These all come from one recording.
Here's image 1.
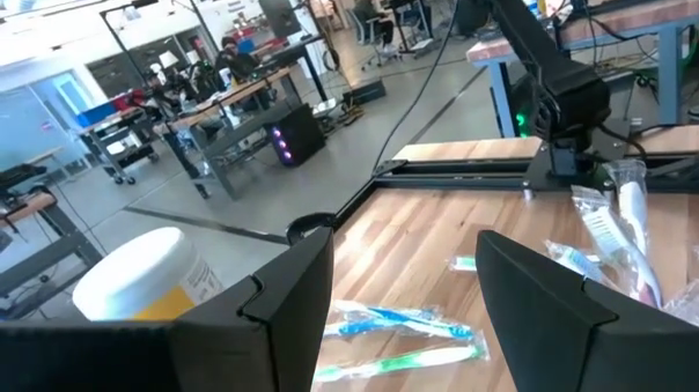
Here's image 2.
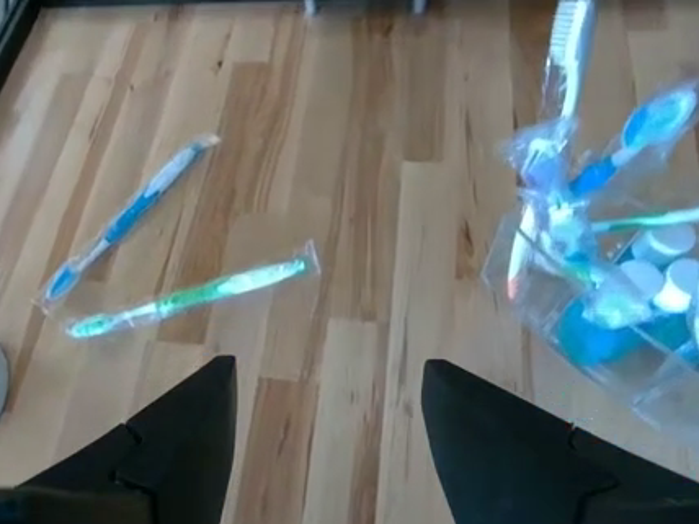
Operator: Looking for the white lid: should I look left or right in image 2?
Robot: Right.
